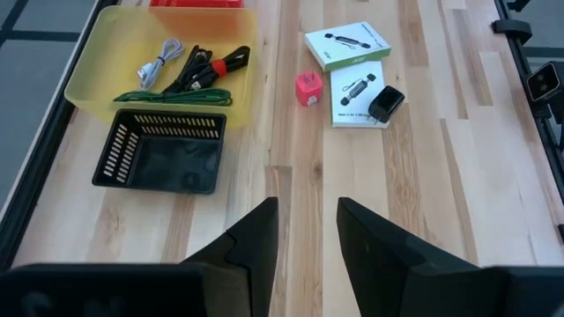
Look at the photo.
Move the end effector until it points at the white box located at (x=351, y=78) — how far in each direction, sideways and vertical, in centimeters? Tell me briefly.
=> Roughly 9.4 cm right and 2.4 cm up.
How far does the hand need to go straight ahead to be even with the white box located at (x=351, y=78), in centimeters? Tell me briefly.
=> It's 36.8 cm.
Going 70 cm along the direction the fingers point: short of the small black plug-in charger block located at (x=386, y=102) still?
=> Nope
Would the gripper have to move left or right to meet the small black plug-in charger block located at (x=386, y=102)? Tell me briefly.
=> Right.
